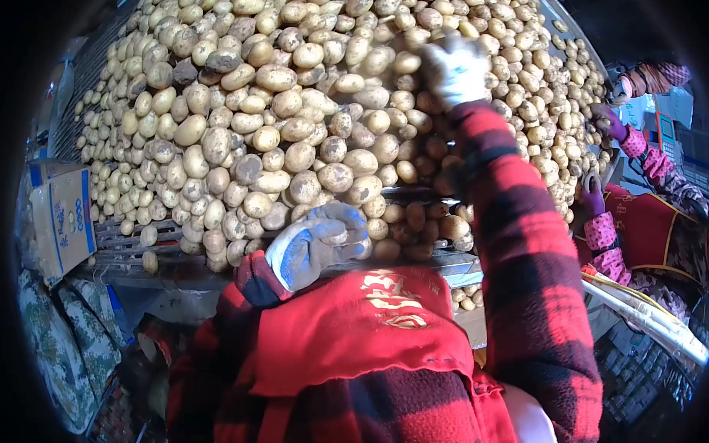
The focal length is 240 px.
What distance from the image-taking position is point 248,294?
10.82 inches

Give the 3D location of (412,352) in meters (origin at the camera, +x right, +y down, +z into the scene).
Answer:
(0.041, 0.093, 0.146)

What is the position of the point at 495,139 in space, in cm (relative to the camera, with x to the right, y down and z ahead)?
(18.2, -11.1, 25.3)

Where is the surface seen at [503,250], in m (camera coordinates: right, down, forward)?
(0.152, 0.028, 0.203)

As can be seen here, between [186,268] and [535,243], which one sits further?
[186,268]

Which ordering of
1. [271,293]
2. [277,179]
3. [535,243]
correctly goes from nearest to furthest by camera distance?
[535,243] < [271,293] < [277,179]

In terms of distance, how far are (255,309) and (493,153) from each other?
1.204 ft

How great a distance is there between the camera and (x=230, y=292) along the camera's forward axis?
28.0cm

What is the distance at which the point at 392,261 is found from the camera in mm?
449

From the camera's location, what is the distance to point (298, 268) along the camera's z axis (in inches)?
12.13

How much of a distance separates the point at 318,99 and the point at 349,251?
0.259m

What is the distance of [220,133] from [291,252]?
20.2 centimetres

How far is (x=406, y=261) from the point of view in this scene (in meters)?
0.454

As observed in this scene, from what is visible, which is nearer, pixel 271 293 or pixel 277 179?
pixel 271 293

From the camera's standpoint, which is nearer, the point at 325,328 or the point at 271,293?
the point at 325,328

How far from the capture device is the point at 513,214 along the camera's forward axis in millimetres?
208

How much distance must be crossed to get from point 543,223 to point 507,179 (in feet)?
0.222

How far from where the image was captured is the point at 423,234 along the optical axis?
438 millimetres

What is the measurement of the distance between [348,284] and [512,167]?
258 mm

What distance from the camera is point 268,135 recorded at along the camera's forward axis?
0.319 meters

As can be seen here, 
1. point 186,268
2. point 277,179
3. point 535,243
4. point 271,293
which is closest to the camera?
point 535,243

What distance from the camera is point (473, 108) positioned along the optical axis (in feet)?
0.914

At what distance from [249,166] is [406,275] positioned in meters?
0.294
